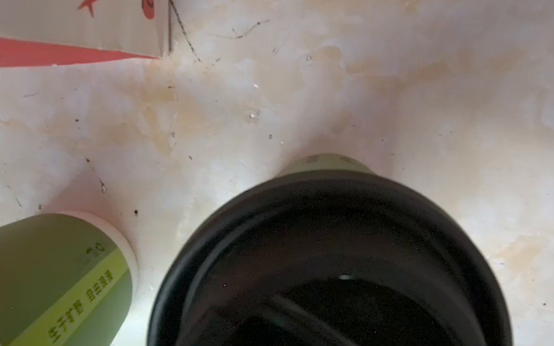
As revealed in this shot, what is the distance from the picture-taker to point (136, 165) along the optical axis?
8.31 inches

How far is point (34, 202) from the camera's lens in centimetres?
22.1

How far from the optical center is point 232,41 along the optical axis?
0.193m

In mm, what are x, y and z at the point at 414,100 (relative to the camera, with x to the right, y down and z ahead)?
(66, -32, 189)

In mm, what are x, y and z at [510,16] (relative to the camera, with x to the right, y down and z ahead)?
(107, -67, 176)

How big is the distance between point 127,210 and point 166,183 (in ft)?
0.081

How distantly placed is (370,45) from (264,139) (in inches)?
2.53

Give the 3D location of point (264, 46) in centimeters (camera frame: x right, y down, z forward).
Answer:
(-0.4, -5.4, 19.2)

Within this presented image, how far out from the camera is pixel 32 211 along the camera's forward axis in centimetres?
22.3

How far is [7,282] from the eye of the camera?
5.76 inches

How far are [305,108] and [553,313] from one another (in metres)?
0.168

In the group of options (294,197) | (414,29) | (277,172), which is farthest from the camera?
(277,172)

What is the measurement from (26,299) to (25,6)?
0.087 meters

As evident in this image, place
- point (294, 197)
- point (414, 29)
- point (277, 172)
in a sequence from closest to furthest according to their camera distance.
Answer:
point (294, 197)
point (414, 29)
point (277, 172)

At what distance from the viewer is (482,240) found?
19.9cm

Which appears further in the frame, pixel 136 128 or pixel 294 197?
pixel 136 128

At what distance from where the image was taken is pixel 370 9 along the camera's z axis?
0.600 ft

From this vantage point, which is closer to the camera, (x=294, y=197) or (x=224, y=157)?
(x=294, y=197)

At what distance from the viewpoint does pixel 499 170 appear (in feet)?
0.625

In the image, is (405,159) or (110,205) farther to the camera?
(110,205)

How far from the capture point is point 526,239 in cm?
19.6

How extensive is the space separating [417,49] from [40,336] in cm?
17.7

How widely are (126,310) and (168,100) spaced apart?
9.9 centimetres
